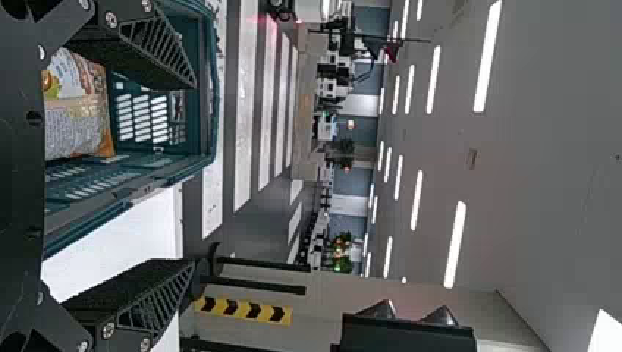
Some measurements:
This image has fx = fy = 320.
Which object, the spot at pixel x=578, y=295 or the spot at pixel x=418, y=30, has more distance to the camera?

The spot at pixel x=418, y=30, I'd say.

Please report the distance between the lens and the spot at pixel x=429, y=257. [m]

About 5.34m from the camera.

Tell me how far into the scene the spot at pixel x=467, y=225 sits, measured from the camera. [m]

It's roughly 3.92m from the lens.

Check whether the distance from the camera to the spot at pixel x=420, y=257 is below 8m. Answer yes or no.

yes

The spot at pixel x=305, y=336 vs the spot at pixel x=304, y=18, which is nearer the lens?

the spot at pixel x=305, y=336

distance from the spot at pixel x=578, y=295 to the spot at pixel x=305, y=336 in m?

About 1.91m apart.

